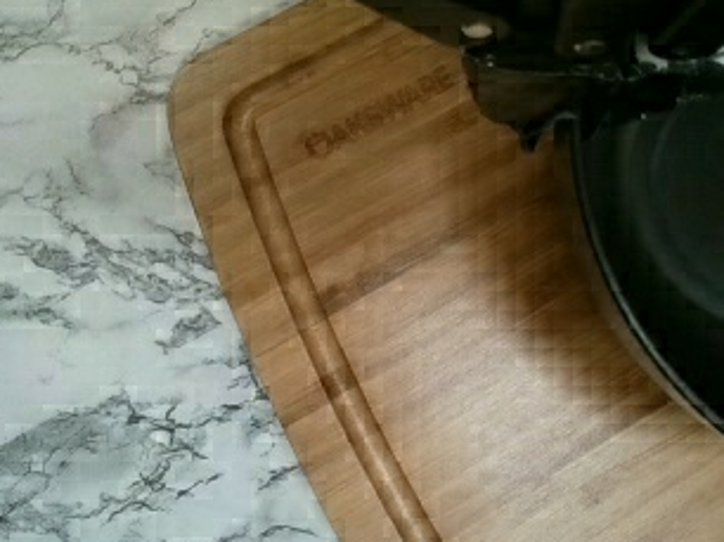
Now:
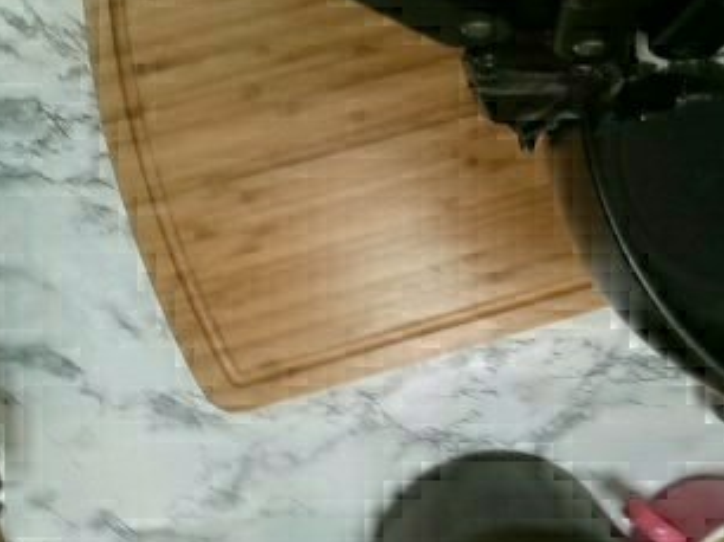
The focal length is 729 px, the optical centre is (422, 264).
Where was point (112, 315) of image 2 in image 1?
out of view
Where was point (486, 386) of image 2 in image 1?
out of view
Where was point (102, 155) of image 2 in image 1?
[280, 475]
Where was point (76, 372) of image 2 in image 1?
out of view
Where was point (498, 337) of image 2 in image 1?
out of view
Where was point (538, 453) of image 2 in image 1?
out of view
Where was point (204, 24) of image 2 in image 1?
[436, 184]
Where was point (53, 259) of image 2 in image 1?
out of view
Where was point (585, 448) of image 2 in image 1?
out of view
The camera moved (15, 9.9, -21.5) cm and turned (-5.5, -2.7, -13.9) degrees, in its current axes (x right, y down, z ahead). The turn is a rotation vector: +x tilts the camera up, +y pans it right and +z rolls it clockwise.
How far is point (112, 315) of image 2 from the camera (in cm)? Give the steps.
In image 1: out of view, so can't triangulate
Depth ≈ 45.2 cm
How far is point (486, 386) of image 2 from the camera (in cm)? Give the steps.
In image 1: out of view, so can't triangulate
Depth ≈ 46.8 cm
